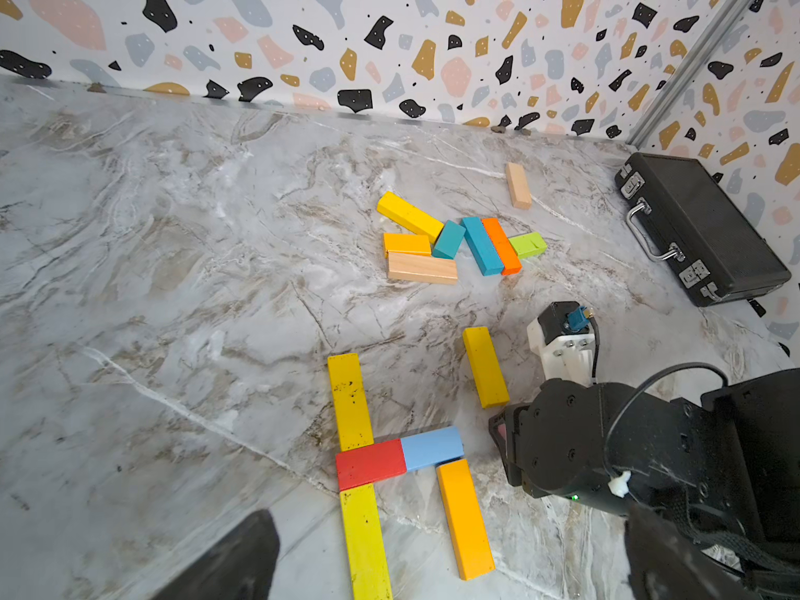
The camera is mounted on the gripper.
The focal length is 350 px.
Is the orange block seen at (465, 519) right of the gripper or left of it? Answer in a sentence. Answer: The orange block seen at (465, 519) is positioned to the gripper's right.
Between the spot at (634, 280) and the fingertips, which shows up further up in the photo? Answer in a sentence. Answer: In the photo, the spot at (634, 280) appears further up.
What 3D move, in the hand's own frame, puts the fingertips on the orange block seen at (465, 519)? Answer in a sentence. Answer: The hand-frame displacement from the fingertips to the orange block seen at (465, 519) is 1 cm right, 20 cm down and 15 cm forward.
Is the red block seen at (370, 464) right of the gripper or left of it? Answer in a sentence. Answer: The red block seen at (370, 464) is positioned to the gripper's left.
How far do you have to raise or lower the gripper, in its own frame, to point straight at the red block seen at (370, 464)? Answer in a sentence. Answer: The up/down move of the end effector in its own frame that lines it up with the red block seen at (370, 464) is 16 cm down.
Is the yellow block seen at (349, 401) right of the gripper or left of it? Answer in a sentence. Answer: The yellow block seen at (349, 401) is positioned to the gripper's left.
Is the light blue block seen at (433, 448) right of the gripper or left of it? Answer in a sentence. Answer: The light blue block seen at (433, 448) is positioned to the gripper's left.
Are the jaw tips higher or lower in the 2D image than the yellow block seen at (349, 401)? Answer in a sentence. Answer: The jaw tips are lower in the 2D image.
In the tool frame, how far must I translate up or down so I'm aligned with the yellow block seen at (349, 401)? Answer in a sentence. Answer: In the tool frame, the vertical correction needed to align with the yellow block seen at (349, 401) is 12 cm down.
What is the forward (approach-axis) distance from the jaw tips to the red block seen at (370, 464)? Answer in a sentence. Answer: Ignoring sideways offset, the red block seen at (370, 464) is ahead of the fingertips along the gripper's pointing direction by 17 cm.
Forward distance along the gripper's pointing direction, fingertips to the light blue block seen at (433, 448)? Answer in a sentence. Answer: The forward distance from the fingertips along the gripper's axis to the light blue block seen at (433, 448) is 19 cm.
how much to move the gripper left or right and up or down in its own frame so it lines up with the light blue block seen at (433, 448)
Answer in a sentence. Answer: The sideways and vertical offset from the gripper's axis to the light blue block seen at (433, 448) is 2 cm left and 16 cm down.
